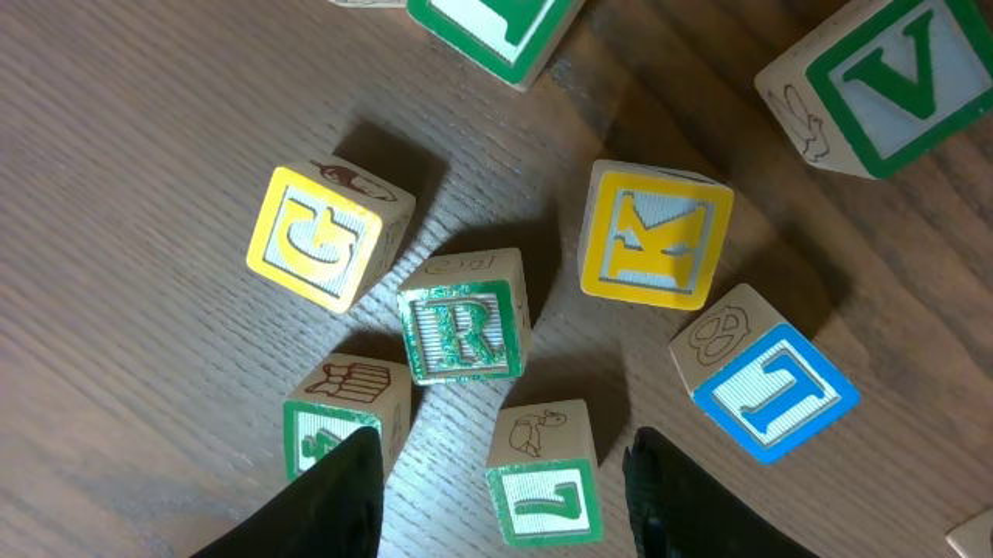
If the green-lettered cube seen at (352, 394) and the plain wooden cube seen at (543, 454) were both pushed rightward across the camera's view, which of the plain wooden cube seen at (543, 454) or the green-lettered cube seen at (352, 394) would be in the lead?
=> The plain wooden cube
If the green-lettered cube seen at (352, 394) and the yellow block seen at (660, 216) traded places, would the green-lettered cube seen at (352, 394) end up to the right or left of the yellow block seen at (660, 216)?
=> Right
